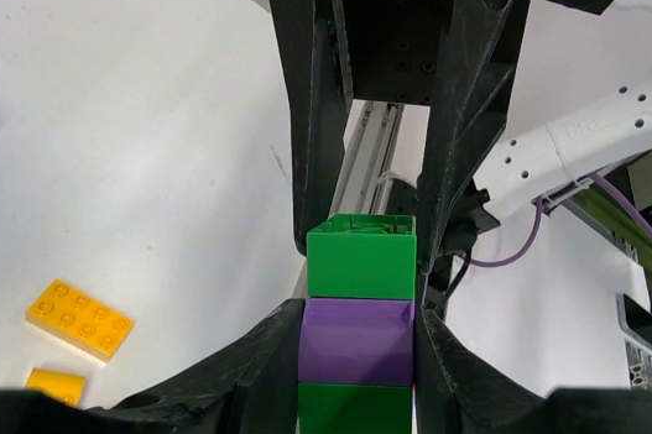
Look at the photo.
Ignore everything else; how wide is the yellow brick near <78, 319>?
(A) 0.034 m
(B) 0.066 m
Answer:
A
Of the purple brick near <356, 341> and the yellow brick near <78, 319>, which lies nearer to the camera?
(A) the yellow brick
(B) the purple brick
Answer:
B
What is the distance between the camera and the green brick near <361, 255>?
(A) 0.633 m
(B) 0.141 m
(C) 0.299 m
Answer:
B
